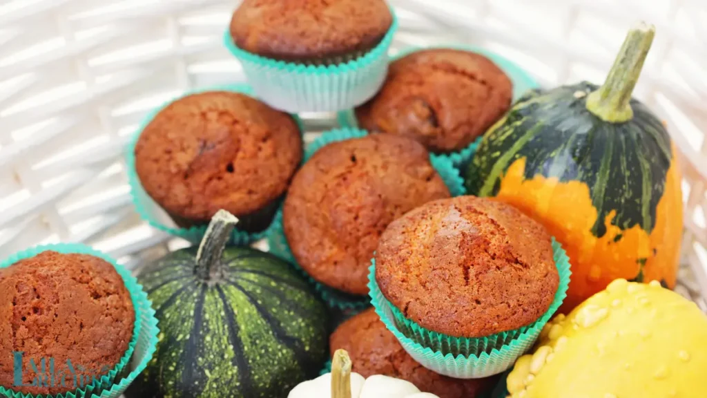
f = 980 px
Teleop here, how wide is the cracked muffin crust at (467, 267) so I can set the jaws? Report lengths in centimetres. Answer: 6.5 centimetres
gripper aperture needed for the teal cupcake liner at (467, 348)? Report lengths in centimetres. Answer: 5.7 centimetres
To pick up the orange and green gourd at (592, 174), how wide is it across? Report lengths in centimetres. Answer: 7.9 centimetres
